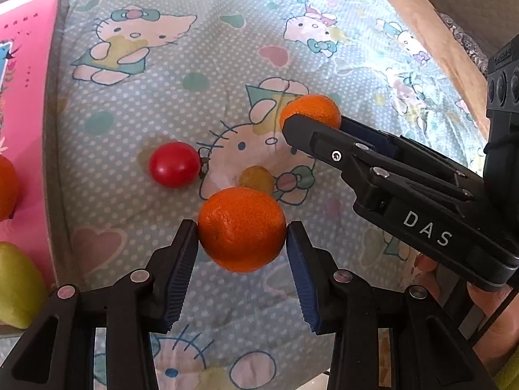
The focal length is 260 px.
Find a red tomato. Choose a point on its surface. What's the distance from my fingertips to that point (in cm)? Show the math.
Where the fingertips would meet: pixel (244, 227), depth ≈ 13.1 cm
Red tomato: pixel (174, 164), depth ≈ 14.6 cm
Forward = object depth − fingertip depth = 14.6 − 13.1 = 1.5 cm
Right of the fingertips ≈ -4.1 cm
Down from the fingertips ≈ -3.3 cm
Distance = √(forward² + right² + down²) = √(1.5² + (-4.1)² + (-3.3)²) = 5.5 cm
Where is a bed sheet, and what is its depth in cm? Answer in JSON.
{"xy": [190, 40], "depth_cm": 20.8}
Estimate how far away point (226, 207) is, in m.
0.111
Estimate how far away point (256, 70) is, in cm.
22.1
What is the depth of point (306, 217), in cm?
17.5
